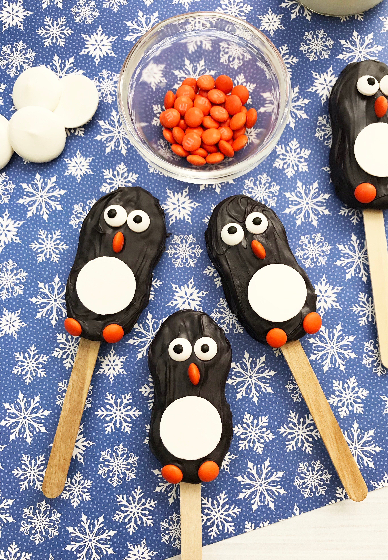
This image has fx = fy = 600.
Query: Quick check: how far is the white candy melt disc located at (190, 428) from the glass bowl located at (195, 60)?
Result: 175 mm
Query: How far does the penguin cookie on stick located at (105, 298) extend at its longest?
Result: 146 mm
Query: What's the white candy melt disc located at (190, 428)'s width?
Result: 28 mm
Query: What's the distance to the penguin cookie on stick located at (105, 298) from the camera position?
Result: 271 mm
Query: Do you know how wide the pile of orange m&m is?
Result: 42 mm
